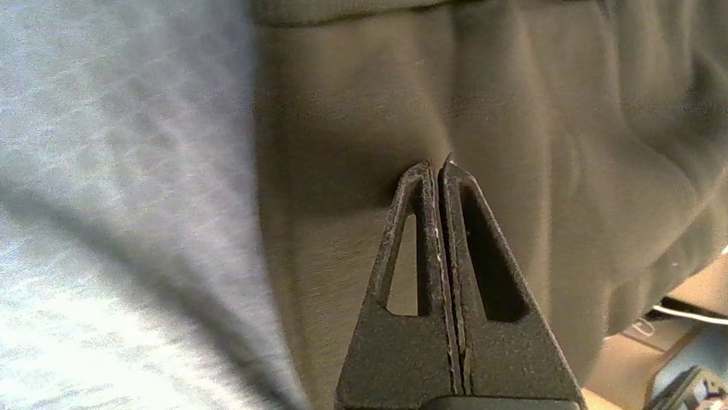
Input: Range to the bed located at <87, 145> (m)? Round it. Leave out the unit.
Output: 0.11
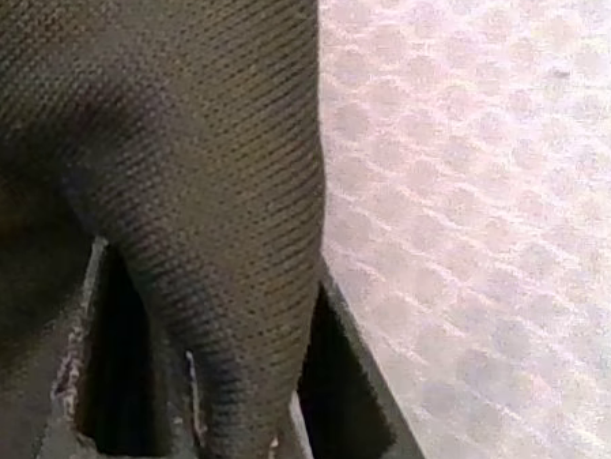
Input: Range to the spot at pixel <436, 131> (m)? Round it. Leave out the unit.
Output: 0.16
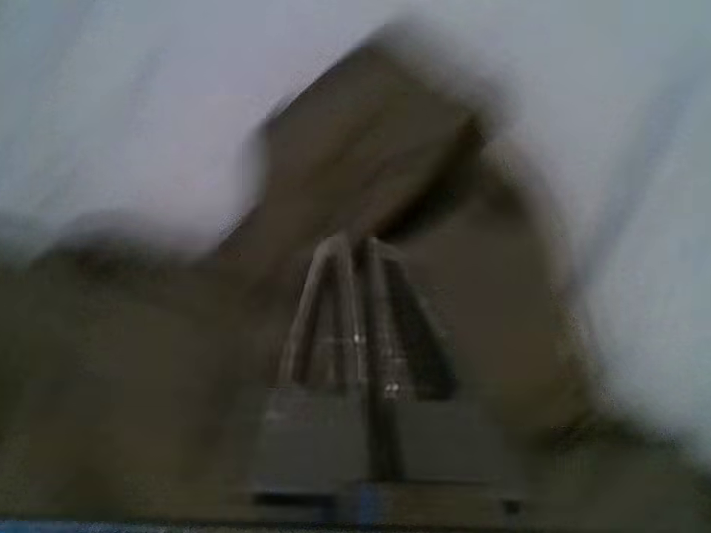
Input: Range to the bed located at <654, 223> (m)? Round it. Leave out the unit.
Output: 0.36
